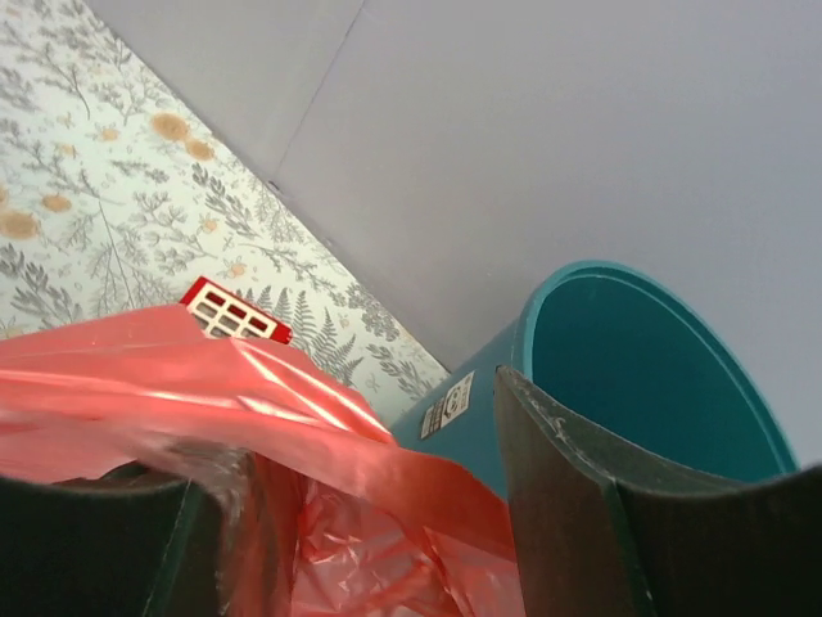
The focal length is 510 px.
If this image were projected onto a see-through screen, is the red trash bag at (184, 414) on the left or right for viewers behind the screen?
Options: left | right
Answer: right
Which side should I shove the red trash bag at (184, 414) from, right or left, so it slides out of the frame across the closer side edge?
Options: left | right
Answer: right
